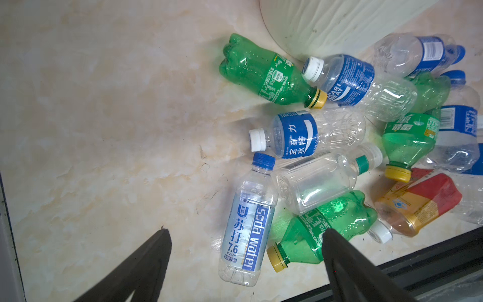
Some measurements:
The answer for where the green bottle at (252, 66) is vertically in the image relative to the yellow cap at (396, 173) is up.
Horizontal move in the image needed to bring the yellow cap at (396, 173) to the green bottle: left.
